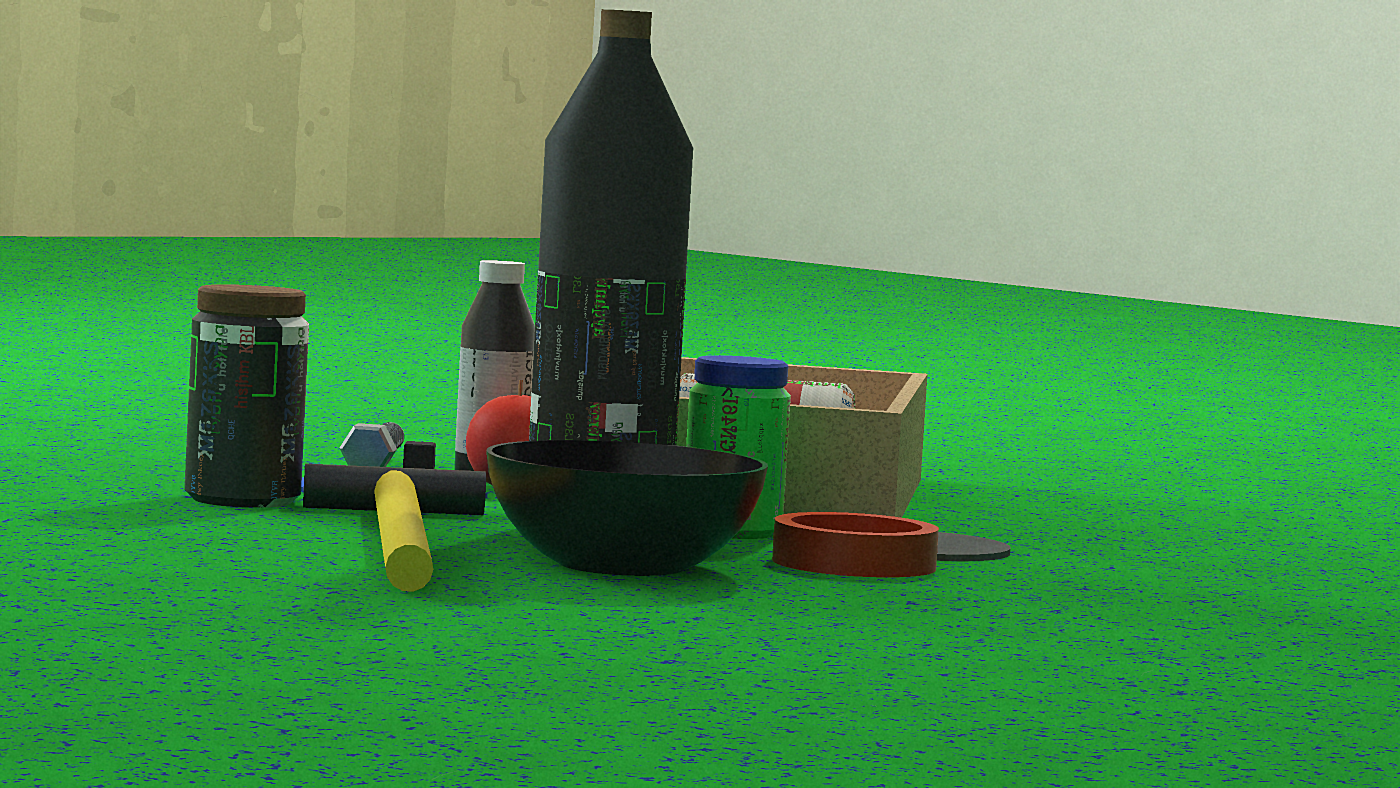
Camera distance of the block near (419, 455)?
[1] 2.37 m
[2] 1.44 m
1
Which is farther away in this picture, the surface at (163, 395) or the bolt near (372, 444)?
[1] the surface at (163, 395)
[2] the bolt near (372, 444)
1
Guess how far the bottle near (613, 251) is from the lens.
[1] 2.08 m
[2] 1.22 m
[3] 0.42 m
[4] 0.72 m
1
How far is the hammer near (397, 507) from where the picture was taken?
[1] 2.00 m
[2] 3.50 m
1
